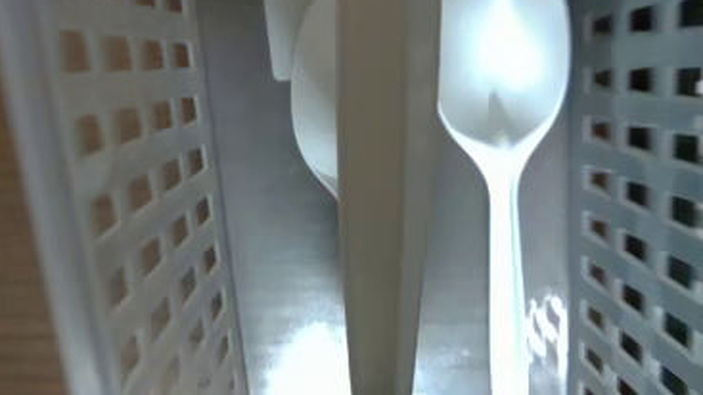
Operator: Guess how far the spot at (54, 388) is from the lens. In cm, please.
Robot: 19.6 cm.
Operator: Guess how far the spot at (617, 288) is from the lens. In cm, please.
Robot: 16.4 cm.
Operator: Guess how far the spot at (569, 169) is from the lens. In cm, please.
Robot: 18.4 cm.
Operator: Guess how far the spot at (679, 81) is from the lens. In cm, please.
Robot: 13.2 cm.
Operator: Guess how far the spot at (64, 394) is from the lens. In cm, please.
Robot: 19.7 cm.
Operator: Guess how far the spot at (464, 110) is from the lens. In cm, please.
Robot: 16.4 cm.
